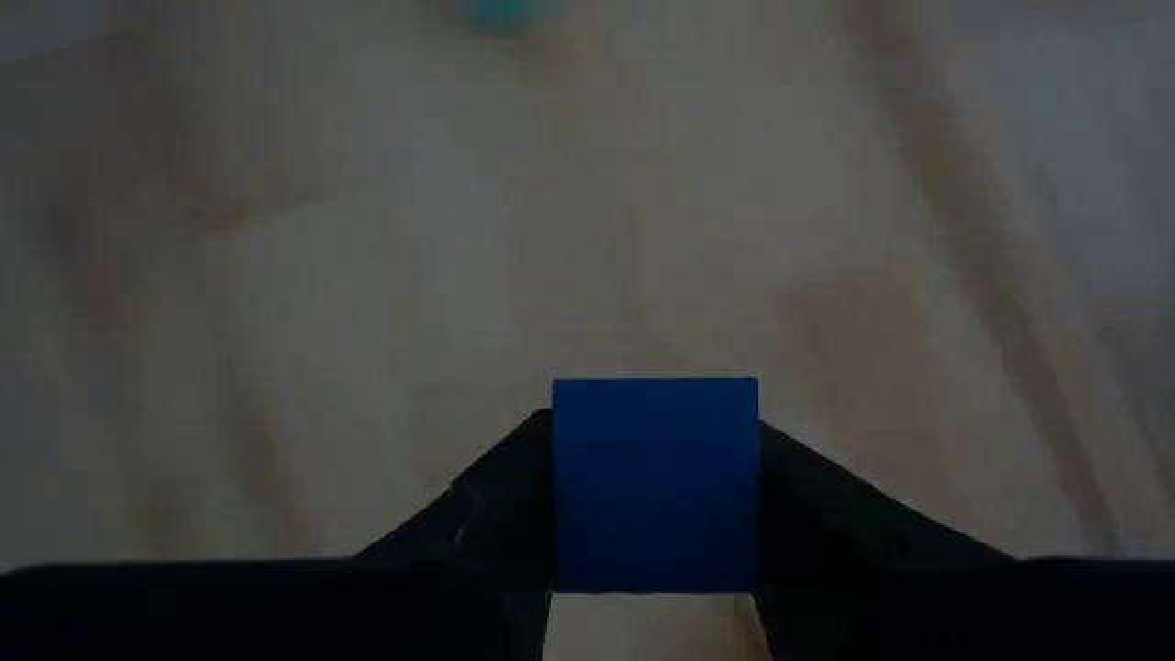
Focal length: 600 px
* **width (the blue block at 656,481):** 2.9 cm
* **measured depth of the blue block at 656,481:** 8.7 cm
